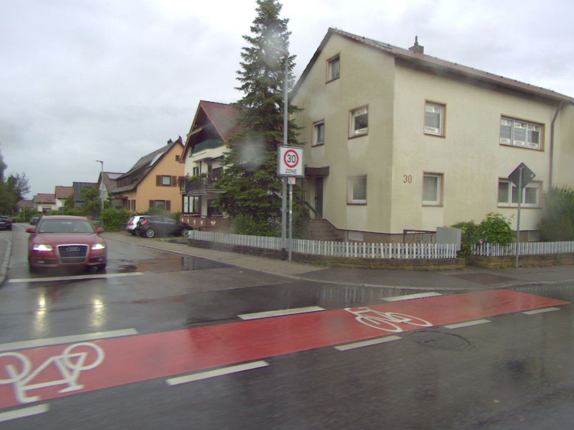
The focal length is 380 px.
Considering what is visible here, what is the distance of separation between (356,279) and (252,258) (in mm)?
4051

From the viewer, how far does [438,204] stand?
1640 centimetres

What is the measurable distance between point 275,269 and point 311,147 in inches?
425

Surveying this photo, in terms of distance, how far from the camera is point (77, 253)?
30.4 feet

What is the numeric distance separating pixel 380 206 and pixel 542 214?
10.3m

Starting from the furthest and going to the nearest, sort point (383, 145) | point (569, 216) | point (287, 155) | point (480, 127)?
point (569, 216), point (480, 127), point (383, 145), point (287, 155)

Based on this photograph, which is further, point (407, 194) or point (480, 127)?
point (480, 127)

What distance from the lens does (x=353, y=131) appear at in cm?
1649

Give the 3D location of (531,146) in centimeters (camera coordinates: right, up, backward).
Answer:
(1226, 330, -1992)

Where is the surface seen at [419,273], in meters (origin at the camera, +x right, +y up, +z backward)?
(3.39, -1.44, -9.94)

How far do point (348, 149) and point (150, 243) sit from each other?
1015 centimetres

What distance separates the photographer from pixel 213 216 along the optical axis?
1025 inches

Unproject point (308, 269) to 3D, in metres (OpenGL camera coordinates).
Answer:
(0.60, -1.52, -10.98)

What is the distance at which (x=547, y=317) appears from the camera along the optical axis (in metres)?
21.0

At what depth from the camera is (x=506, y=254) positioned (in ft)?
40.1

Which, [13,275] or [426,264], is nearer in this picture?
[13,275]

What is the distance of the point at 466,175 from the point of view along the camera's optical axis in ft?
56.8

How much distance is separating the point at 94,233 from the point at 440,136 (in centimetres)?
1381

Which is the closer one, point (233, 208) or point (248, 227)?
point (248, 227)

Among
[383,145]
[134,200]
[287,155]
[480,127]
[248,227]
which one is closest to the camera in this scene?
[287,155]

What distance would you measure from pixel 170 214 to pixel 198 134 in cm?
835

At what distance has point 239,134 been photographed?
54.3 feet

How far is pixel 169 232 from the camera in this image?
25783 mm
